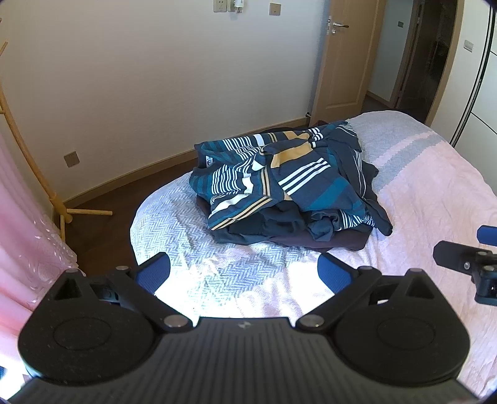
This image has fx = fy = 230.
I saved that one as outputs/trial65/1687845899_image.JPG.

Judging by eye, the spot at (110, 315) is 5.6cm from the camera.
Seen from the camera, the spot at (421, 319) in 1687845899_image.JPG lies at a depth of 4.9cm.
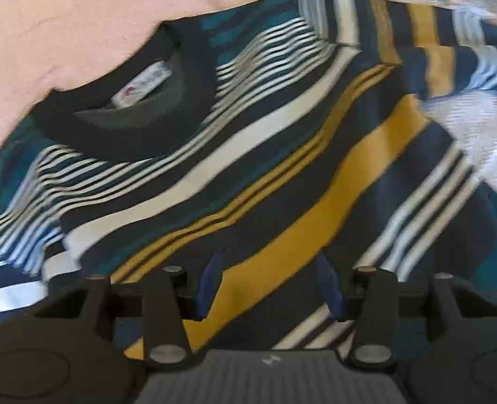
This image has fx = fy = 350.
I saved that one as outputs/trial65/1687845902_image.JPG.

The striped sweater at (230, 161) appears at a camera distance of 25.3cm.
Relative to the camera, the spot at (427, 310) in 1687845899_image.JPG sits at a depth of 5.3cm.
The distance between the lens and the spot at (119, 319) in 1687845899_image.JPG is 5.4cm.
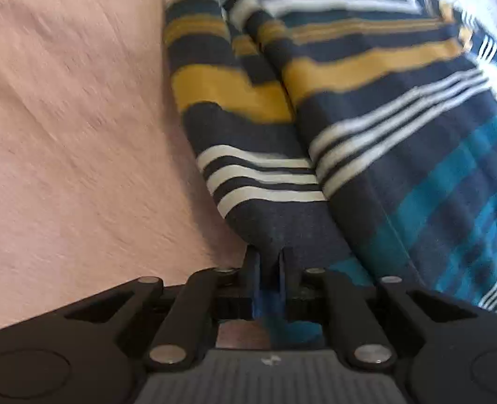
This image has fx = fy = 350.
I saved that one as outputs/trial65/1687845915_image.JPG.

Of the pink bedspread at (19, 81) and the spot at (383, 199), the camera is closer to the pink bedspread at (19, 81).
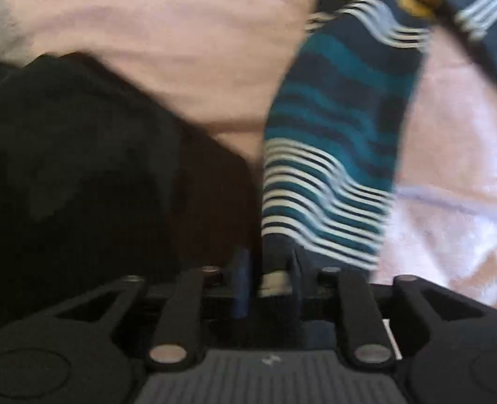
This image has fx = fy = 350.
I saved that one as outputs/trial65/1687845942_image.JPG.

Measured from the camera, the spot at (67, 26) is 25.4cm away.
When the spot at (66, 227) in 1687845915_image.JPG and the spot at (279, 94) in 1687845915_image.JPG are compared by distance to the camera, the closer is the spot at (66, 227) in 1687845915_image.JPG.
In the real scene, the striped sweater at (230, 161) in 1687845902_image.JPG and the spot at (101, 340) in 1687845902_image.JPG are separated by 19.8cm, point to point.
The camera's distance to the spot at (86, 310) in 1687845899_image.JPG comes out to 5.4cm.
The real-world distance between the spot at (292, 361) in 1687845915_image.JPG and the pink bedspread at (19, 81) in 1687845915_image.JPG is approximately 23.4cm.
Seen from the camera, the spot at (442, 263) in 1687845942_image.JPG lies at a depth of 25.4cm.
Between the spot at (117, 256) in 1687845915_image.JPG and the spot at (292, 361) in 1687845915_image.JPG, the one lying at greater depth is the spot at (117, 256) in 1687845915_image.JPG.
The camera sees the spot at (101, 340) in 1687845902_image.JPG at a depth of 6.5cm.
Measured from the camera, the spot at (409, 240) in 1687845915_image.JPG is 24.9cm away.
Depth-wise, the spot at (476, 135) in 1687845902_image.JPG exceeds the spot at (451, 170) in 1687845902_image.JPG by 4.3cm.
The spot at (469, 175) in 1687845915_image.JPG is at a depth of 31.7cm.
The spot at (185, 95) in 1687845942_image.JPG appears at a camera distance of 25.9cm.
